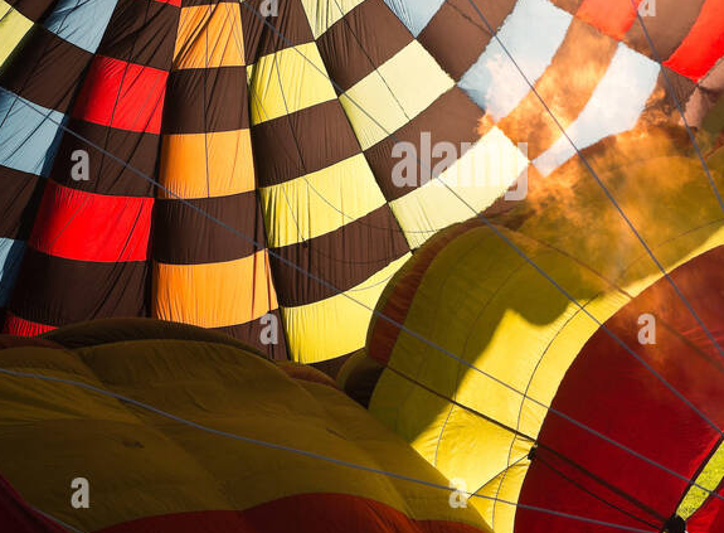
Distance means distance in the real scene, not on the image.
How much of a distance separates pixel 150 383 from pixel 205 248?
2.16 m

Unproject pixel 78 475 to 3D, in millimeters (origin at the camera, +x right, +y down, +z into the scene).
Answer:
(-974, 722, 3765)

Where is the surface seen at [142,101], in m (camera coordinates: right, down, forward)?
(-1.36, -1.04, 6.65)

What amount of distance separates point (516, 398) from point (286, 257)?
2.43 meters

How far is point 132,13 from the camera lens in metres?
6.46

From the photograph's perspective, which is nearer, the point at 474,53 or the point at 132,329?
the point at 132,329

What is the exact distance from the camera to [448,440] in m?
4.86

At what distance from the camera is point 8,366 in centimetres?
470

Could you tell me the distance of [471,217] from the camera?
19.7 ft

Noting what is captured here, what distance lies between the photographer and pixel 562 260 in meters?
4.94

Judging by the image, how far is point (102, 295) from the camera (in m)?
6.83

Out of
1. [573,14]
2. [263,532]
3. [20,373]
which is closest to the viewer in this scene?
[263,532]

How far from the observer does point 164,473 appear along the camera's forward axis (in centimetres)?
392

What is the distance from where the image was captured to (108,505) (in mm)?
3686

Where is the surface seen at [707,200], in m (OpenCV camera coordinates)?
(1.66, -0.31, 4.90)

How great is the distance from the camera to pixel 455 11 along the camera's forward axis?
6135 millimetres

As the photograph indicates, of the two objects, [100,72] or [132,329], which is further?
[100,72]

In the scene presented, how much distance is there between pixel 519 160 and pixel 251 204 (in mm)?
1805

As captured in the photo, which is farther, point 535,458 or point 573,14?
point 573,14

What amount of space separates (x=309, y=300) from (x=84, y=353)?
203cm

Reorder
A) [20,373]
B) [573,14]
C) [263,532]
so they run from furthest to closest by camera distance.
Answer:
[573,14] → [20,373] → [263,532]

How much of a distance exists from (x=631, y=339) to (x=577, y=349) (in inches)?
9.8

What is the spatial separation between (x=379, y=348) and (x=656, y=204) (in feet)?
5.20
